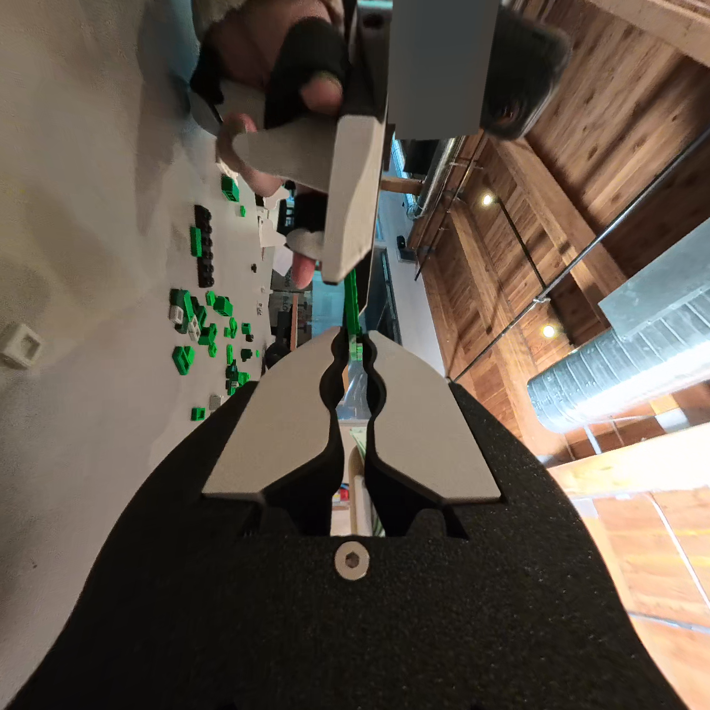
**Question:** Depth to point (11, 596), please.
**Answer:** Measured from the camera, point (11, 596) is 71 mm away.

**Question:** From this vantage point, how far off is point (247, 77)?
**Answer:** In this image, the depth of point (247, 77) is roughly 142 mm.

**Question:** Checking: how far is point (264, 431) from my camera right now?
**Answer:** Relative to the camera, point (264, 431) sits at a depth of 77 mm.

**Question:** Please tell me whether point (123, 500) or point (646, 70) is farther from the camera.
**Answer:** In this photo, of point (123, 500) and point (646, 70), the more distant one is point (646, 70).

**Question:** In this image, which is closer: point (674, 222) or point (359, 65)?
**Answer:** Between point (674, 222) and point (359, 65), the lens is nearest to point (359, 65).

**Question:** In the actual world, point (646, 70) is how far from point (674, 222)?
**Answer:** Measured in 3D, the distance from point (646, 70) to point (674, 222) is 1352 mm.

